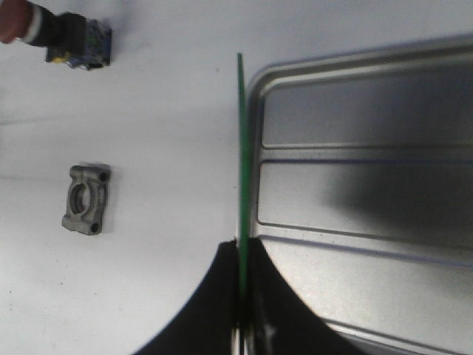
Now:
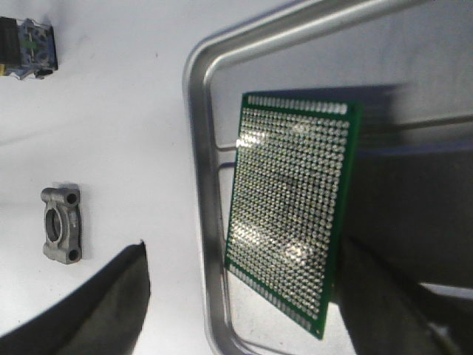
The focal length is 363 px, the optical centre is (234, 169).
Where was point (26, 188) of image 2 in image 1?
[44, 165]
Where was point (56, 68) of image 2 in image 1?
[107, 64]
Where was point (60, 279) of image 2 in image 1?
[68, 251]
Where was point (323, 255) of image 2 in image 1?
moved
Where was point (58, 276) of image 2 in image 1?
[67, 249]
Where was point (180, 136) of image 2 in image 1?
[228, 135]
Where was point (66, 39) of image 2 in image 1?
[125, 42]
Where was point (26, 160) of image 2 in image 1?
[51, 139]
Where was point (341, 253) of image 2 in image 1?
on the gripper
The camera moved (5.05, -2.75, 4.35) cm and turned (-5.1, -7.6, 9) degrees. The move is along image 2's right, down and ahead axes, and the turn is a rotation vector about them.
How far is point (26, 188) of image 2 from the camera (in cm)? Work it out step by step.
In image 1: (44, 165)
Lens distortion: small
Corrected for the turn = (44, 165) rotated by (5.1, 7.6, -9) degrees = (100, 158)
Shift in x = 100 - 26 = 74 px
Pixels from centre = 100 - 234 = -134 px
Depth = (focal length × move right - pixels from centre × move ahead) / shift = (363 × 5.05 - (-134) × 4.35) / 74 = (1833.15 - (-582.9)) / 74 = 2416.05 / 74 = 32.6 cm
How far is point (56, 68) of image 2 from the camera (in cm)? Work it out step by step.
In image 1: (107, 64)
Lens distortion: small
Corrected for the turn = (107, 64) rotated by (5.1, 7.6, -9) degrees = (139, 50)
Shift in x = 139 - 56 = 83 px
Pixels from centre = 139 - 234 = -95 px
Depth = (focal length × move right - pixels from centre × move ahead) / shift = (363 × 5.05 - (-95) × 4.35) / 83 = (1833.15 - (-413.25)) / 83 = 2246.4 / 83 = 27.1 cm
